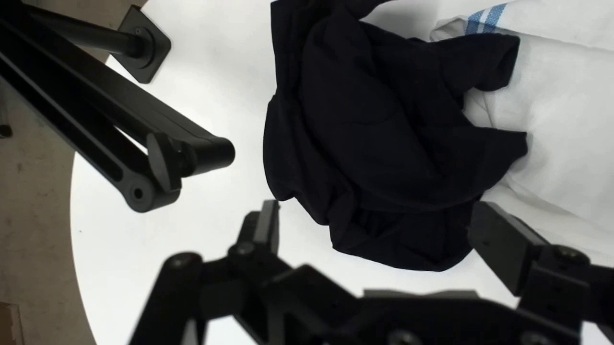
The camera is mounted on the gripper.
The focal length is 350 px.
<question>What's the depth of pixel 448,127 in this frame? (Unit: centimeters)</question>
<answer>31.6</answer>
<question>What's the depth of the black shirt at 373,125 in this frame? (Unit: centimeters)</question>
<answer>31.0</answer>
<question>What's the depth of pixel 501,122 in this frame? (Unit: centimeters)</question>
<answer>31.6</answer>
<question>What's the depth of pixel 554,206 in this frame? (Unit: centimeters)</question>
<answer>29.2</answer>
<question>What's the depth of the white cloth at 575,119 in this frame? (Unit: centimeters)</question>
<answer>28.3</answer>
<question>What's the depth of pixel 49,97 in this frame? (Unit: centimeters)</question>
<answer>23.5</answer>
